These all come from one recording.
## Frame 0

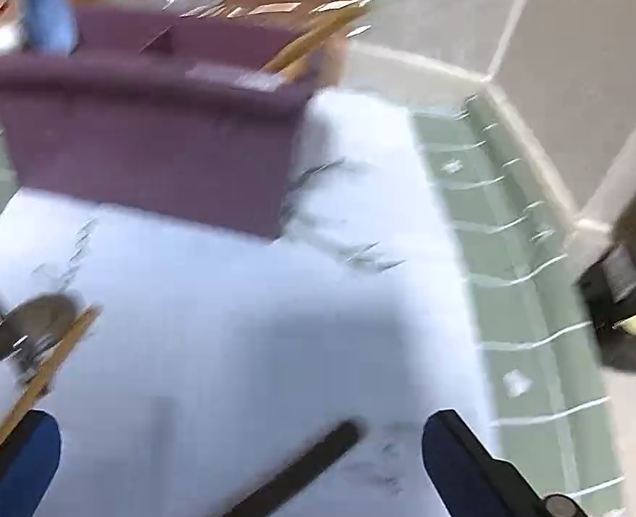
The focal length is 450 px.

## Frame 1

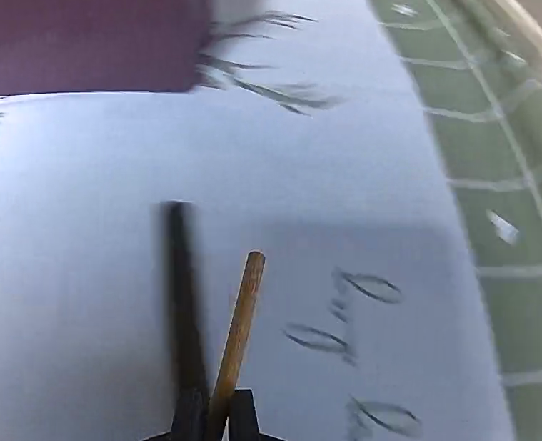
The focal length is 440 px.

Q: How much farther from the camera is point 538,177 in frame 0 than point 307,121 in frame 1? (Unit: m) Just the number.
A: 0.091
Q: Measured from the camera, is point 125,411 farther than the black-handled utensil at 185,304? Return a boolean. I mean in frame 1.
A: false
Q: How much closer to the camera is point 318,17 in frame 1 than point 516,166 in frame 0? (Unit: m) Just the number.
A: 0.045
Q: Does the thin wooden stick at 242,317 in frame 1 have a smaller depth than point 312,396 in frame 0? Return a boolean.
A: true
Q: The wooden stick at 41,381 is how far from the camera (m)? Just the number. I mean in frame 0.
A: 0.173
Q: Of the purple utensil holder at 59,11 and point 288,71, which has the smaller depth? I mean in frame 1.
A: purple utensil holder at 59,11
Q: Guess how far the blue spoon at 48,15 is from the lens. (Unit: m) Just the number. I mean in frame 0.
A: 0.213
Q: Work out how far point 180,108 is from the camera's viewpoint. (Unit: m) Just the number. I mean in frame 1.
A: 0.215
